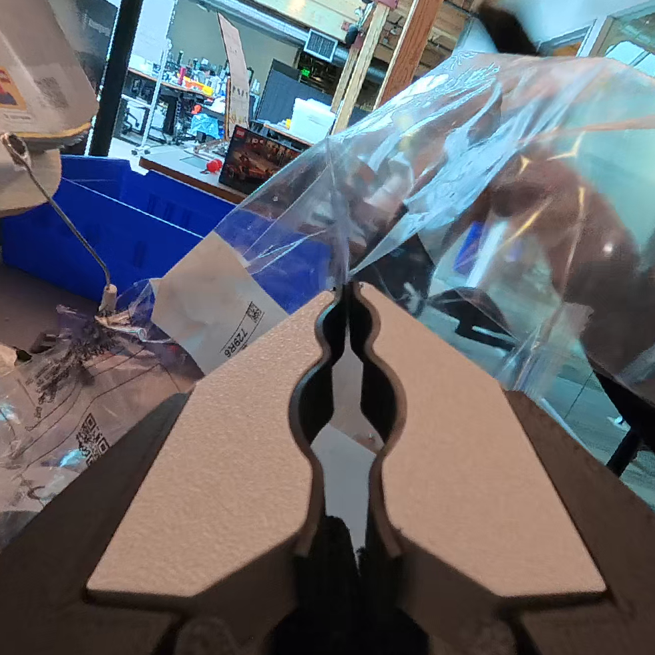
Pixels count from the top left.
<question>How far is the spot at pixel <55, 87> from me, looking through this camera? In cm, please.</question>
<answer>23.1 cm from the camera.</answer>
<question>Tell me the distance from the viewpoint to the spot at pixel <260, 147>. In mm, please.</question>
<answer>That's 1757 mm.</answer>
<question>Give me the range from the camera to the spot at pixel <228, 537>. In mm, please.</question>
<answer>Around 70 mm.</answer>
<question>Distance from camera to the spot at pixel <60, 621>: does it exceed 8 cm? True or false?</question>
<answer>False.</answer>
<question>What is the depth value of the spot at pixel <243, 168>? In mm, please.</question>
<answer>Roughly 1781 mm from the viewpoint.</answer>
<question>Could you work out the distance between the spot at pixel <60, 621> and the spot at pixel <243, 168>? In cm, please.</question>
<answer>My estimate is 181.9 cm.</answer>
